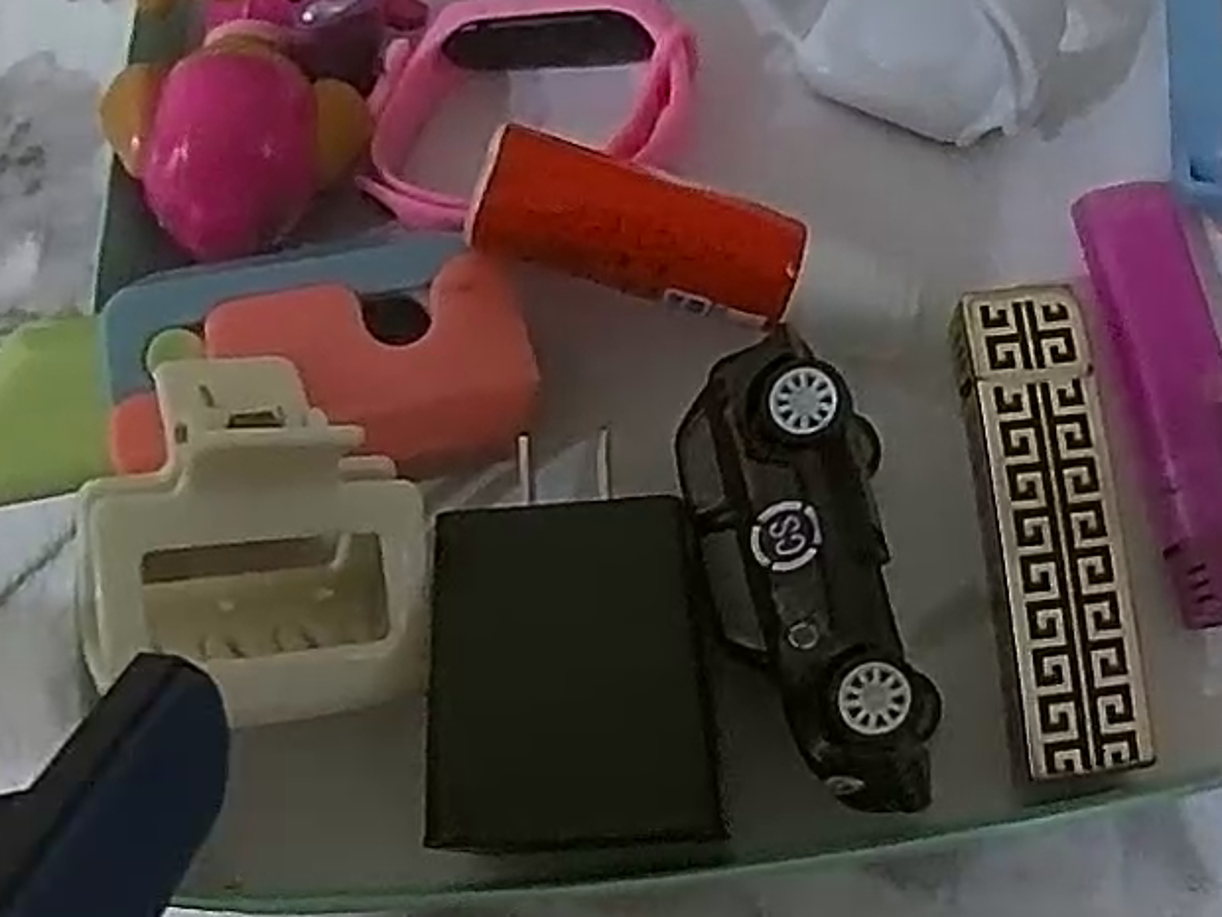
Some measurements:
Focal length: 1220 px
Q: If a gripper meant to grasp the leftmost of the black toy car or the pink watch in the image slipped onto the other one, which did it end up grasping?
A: the black toy car
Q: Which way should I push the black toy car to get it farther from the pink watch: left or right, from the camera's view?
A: right
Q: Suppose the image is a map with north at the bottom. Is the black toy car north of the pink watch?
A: yes
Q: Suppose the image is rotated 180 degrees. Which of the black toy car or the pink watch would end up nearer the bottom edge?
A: the pink watch
